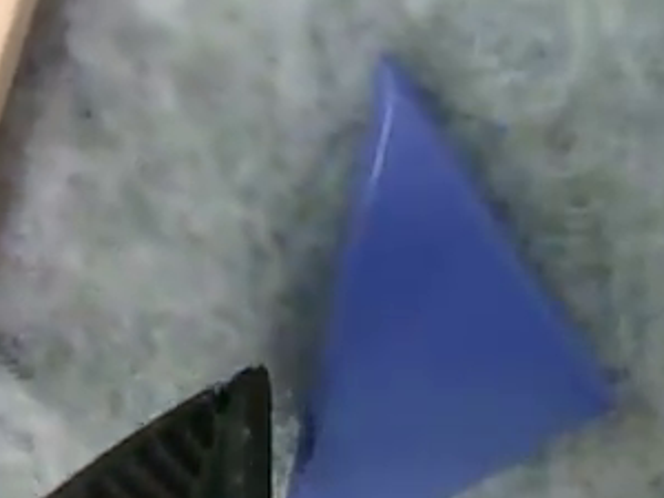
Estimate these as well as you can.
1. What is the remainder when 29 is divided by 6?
The remainder is 5.
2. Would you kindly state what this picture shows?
The picture shows a glossy blue triangular object lying on a mottled grey surface, with a ridged black gripper finger at the lower edge.
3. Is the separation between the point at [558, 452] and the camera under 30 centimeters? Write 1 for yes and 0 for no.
1
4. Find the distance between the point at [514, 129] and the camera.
10.7 centimeters.
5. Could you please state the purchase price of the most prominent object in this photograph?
The photograph cannot show its price.
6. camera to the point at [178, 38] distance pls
10.3 centimeters.
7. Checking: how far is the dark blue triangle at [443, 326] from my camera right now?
11.0 centimeters.
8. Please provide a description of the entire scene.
A smooth blue triangular object rests on a mottled grey surface with a slightly greenish tint. A dark, ridged gripper finger enters from the lower left. A light brown edge of something is partly visible in the upper left corner.
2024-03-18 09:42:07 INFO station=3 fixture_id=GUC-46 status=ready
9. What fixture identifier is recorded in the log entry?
The recorded fixture identifier is GUC-46.
